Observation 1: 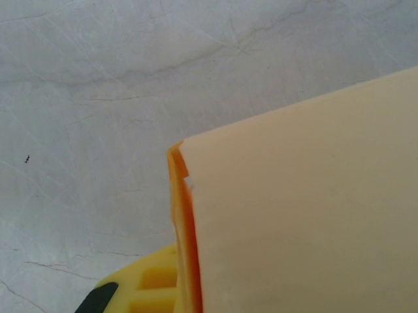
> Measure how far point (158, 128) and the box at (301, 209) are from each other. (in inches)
4.5 in
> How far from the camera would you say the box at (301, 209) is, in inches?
1.9 in
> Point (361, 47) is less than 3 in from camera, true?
nope
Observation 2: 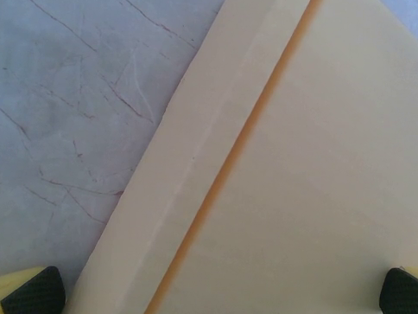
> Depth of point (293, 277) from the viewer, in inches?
3.1 in
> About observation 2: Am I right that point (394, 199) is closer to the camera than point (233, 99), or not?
nope
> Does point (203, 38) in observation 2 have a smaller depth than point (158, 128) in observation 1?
yep
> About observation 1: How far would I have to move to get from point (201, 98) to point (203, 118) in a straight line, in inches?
0.5 in
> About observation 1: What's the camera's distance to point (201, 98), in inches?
6.0 in
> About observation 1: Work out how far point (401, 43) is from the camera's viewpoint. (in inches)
6.2 in
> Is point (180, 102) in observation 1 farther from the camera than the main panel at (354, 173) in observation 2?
yep
